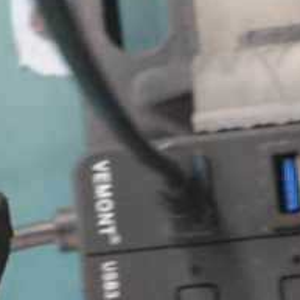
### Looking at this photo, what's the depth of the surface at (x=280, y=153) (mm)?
Roughly 205 mm.

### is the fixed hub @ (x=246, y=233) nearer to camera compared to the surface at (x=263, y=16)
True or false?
true

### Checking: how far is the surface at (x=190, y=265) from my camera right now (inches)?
Approximately 8 in.

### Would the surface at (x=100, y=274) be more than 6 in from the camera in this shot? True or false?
true

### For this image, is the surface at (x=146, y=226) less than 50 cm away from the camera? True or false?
true

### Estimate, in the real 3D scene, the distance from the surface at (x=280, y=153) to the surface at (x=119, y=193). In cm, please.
Somewhere around 3 cm.

